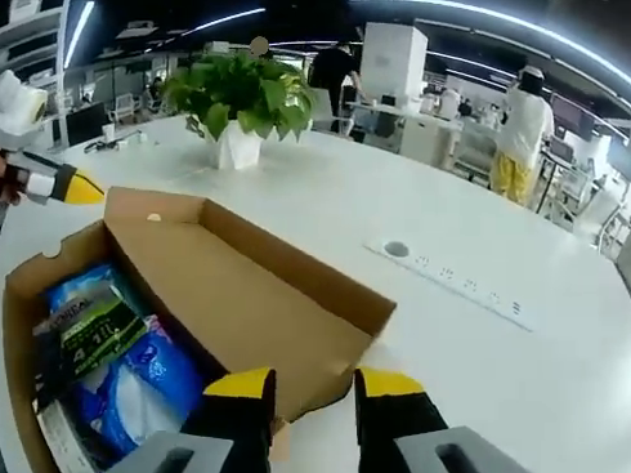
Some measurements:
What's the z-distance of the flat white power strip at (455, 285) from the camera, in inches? About 13.6in
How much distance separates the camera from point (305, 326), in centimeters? About 21.9cm
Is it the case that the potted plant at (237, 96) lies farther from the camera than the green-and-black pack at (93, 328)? Yes
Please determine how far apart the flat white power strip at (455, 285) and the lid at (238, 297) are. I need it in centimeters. About 29.1cm
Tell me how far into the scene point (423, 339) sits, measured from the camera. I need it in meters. About 0.264m
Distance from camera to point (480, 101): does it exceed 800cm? No
